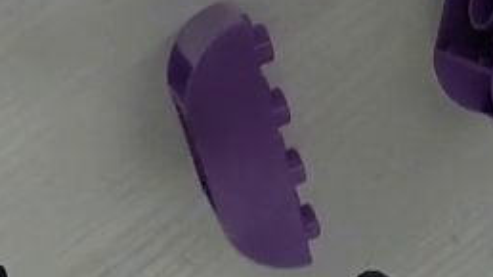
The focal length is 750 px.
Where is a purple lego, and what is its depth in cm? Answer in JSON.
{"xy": [232, 113], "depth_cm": 16.9}
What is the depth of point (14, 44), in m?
0.184
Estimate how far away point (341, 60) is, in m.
0.200
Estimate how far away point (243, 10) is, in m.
0.190
